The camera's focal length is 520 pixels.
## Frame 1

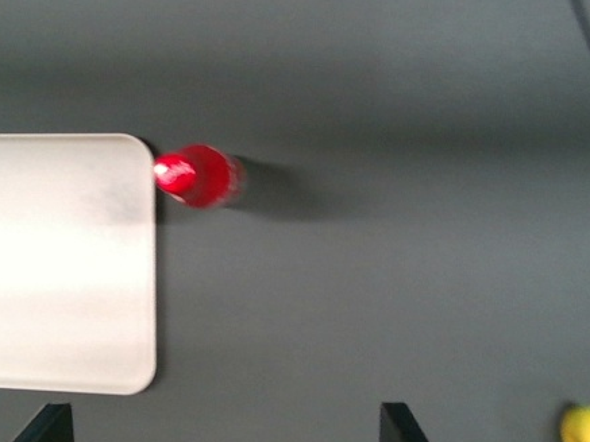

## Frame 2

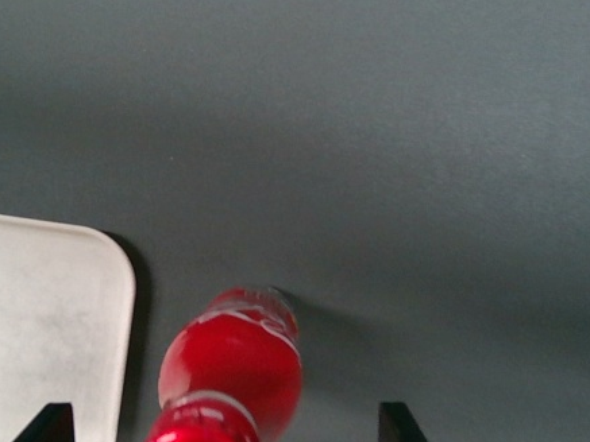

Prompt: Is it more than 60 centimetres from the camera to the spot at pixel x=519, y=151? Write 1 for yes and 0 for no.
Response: 0

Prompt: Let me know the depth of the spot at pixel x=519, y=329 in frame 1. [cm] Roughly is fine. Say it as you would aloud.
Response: Fifty-two centimetres

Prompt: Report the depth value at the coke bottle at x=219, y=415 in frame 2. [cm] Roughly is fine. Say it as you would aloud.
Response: Twelve centimetres

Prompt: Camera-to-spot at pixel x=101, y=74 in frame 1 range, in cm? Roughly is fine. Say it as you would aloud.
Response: Fifty-one centimetres

